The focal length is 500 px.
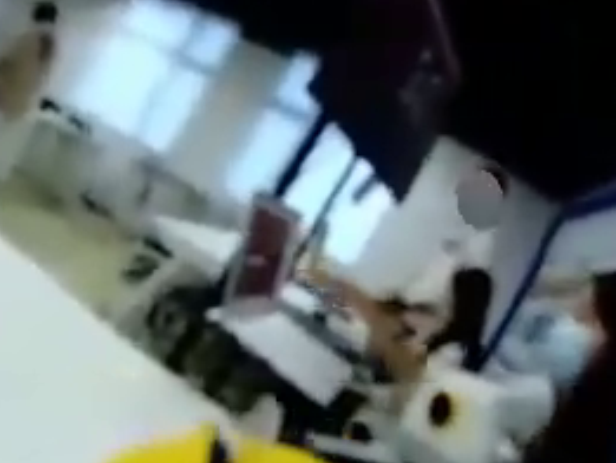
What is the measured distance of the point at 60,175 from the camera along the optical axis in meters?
4.019

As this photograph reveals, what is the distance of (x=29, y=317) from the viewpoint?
662mm

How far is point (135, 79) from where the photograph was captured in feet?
14.968

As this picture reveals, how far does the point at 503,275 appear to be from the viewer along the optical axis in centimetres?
416.9

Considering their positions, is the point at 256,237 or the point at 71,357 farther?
the point at 256,237

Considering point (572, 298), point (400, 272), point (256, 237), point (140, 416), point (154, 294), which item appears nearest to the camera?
point (140, 416)

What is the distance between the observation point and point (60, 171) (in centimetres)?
401.3

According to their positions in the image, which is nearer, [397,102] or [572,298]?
[397,102]

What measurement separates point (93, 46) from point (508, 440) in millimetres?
5366

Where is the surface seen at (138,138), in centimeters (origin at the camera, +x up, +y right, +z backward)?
(89.4, -162.1, -450.4)

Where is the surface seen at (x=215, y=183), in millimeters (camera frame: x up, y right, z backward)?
(438, -835, -4447)

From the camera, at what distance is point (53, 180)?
13.123 ft

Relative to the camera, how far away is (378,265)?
4234mm

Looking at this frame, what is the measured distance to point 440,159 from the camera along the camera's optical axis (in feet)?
14.228

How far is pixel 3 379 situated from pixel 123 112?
4.502m

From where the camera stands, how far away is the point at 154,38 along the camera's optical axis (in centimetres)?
459.3

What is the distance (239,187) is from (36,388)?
396.9 cm

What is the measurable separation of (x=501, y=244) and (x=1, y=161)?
416.0 cm

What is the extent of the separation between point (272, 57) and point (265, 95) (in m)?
0.395

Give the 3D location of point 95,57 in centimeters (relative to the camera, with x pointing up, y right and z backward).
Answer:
(181.4, -217.5, -459.4)

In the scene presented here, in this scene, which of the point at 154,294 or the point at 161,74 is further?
the point at 161,74

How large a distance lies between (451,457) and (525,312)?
12.524 feet

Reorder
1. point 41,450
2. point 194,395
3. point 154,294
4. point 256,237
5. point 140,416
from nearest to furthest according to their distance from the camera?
point 41,450, point 140,416, point 194,395, point 256,237, point 154,294
